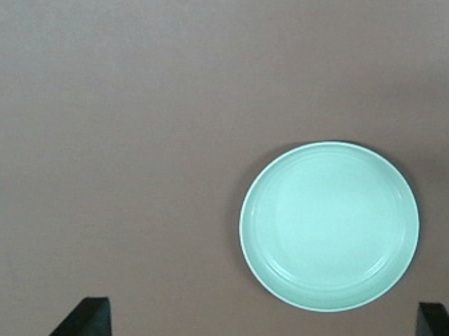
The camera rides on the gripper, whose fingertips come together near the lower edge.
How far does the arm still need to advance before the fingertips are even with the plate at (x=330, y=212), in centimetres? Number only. 42.3
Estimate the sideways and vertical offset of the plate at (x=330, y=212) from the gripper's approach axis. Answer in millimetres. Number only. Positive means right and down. (+47, +67)
